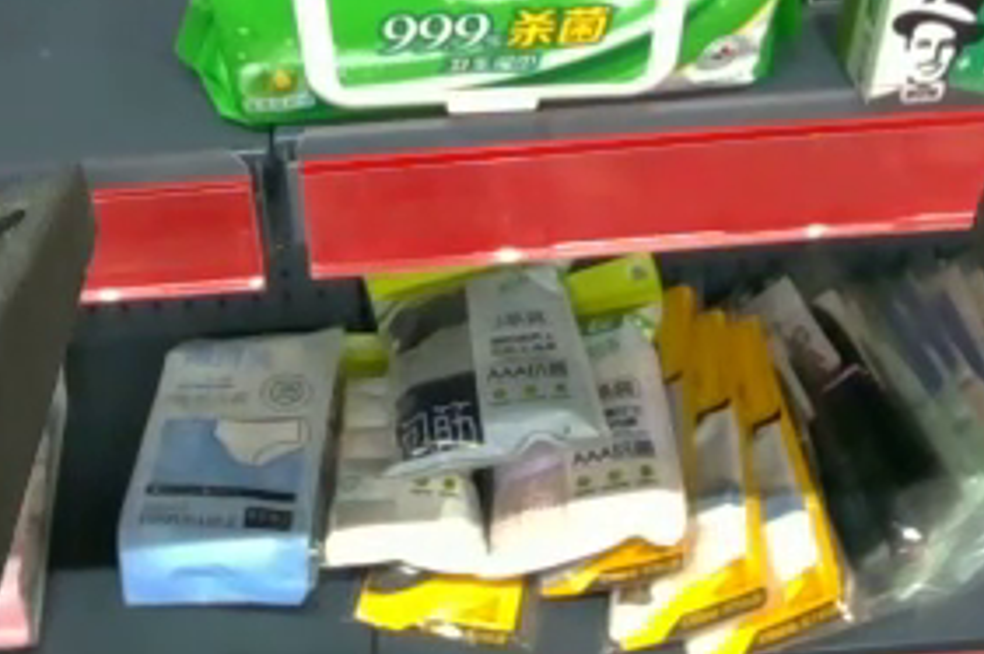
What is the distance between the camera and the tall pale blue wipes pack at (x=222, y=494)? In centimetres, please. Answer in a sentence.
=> The tall pale blue wipes pack at (x=222, y=494) has a depth from the camera of 72.6 cm.
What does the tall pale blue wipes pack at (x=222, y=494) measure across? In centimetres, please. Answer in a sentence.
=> Side to side, the width of the tall pale blue wipes pack at (x=222, y=494) is about 11.8 cm.
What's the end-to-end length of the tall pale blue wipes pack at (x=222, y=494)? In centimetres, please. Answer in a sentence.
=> The estimate for the length of the tall pale blue wipes pack at (x=222, y=494) is 17.3 cm.
